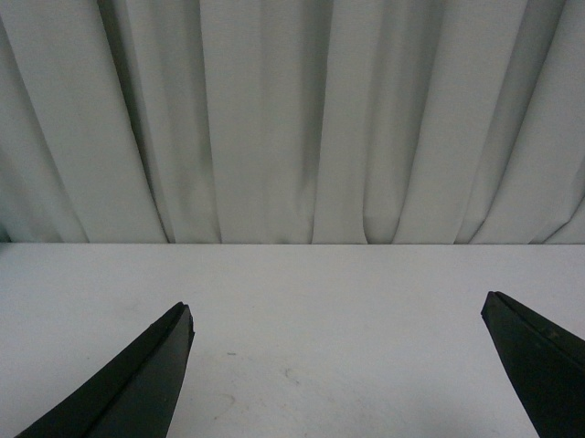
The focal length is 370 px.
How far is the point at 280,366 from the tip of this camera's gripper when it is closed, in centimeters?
31.7

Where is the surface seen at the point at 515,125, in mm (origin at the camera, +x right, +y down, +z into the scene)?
(278, -122, 450)

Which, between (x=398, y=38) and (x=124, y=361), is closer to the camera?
(x=124, y=361)

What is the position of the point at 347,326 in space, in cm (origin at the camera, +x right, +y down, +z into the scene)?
(6.6, 12.4, 43.8)

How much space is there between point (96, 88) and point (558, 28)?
1.709ft

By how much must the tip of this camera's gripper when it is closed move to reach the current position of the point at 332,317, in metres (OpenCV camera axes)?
(0.041, 0.094, 0.350)

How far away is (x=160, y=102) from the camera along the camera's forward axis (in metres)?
0.440

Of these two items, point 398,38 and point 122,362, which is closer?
point 122,362

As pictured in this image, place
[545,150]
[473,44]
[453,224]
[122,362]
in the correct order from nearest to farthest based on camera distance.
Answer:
[122,362] < [473,44] < [545,150] < [453,224]

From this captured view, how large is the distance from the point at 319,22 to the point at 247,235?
31.5cm

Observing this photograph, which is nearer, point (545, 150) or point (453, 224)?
point (545, 150)

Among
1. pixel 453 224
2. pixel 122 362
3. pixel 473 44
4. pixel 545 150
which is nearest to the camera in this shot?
pixel 122 362

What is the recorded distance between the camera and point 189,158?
1.637 ft

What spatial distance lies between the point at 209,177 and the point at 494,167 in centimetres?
39.0

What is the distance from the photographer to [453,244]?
577 millimetres

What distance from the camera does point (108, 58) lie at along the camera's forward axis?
42.3 centimetres

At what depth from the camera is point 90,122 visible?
1.509 feet

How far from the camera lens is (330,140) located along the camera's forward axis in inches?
17.77

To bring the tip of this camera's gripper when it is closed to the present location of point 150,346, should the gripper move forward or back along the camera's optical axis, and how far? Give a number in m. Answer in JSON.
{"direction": "back", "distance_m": 0.021}

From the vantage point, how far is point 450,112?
422mm

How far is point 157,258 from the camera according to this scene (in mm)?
562

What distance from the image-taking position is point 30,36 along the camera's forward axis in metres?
0.405

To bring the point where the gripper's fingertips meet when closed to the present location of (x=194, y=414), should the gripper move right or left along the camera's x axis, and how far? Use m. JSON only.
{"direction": "left", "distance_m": 0.102}

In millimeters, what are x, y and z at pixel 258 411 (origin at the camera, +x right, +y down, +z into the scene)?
(-33, 180, 345)

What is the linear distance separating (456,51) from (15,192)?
63.2 cm

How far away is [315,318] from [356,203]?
17.2 cm

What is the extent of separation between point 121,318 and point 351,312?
29.0 cm
